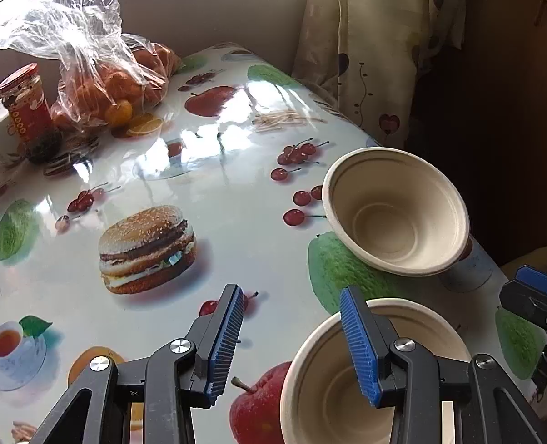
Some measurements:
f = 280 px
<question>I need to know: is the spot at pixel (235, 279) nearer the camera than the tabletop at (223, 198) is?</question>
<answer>yes</answer>
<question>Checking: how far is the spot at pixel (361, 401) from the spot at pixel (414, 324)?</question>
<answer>6.9 centimeters or so.</answer>
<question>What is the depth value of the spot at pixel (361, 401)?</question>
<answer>Roughly 16.5 centimeters from the viewpoint.</answer>
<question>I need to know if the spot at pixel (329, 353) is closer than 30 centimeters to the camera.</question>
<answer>yes</answer>
